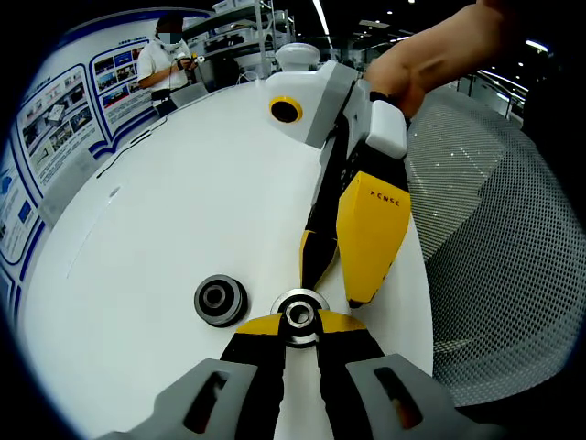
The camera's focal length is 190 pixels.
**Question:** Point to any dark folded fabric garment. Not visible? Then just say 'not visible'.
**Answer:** not visible

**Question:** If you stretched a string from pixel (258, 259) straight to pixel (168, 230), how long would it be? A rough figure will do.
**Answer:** 137 mm.

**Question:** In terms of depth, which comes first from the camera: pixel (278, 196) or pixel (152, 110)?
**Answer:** Pixel (278, 196).

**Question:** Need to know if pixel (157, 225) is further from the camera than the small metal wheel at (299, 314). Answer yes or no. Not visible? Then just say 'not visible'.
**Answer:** Yes.

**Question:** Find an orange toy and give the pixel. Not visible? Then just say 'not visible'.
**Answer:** not visible

